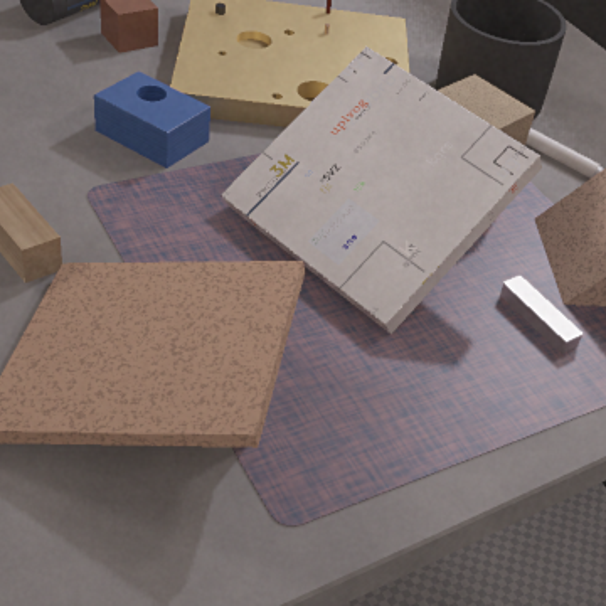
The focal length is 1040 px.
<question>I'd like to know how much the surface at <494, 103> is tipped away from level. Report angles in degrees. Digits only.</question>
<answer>0</answer>
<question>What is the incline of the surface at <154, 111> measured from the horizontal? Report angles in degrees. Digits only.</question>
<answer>0</answer>
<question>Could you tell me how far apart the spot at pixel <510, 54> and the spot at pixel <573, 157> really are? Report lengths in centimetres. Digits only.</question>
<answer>9.9</answer>
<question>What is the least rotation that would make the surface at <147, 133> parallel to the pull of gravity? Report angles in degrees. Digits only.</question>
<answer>1</answer>
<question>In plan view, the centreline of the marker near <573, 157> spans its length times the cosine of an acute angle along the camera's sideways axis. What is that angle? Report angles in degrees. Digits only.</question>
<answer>41</answer>
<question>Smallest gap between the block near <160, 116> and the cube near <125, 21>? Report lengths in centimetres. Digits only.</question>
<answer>8.3</answer>
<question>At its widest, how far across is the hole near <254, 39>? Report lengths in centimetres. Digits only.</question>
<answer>3.1</answer>
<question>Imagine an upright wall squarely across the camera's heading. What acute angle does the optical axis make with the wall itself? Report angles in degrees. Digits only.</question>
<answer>47</answer>
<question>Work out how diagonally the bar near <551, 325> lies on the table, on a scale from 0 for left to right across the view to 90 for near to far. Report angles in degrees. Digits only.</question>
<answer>58</answer>
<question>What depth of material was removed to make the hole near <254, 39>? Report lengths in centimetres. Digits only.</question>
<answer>0.8</answer>
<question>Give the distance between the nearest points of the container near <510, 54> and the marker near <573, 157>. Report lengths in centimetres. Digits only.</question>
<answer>0.6</answer>
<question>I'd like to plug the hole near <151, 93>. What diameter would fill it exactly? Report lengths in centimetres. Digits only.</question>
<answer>2.3</answer>
